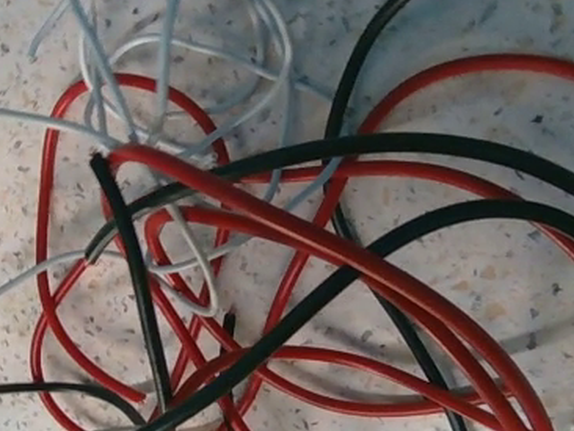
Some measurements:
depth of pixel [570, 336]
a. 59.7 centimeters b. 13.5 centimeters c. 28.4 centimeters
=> b
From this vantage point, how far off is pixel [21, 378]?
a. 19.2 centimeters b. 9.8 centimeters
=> a
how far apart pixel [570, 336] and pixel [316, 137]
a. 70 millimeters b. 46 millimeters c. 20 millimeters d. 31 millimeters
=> a
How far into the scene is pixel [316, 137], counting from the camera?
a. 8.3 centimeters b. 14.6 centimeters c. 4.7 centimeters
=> b
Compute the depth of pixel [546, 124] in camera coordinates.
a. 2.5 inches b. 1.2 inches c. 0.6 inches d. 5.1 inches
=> d
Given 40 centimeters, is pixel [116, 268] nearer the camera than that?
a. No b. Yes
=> b
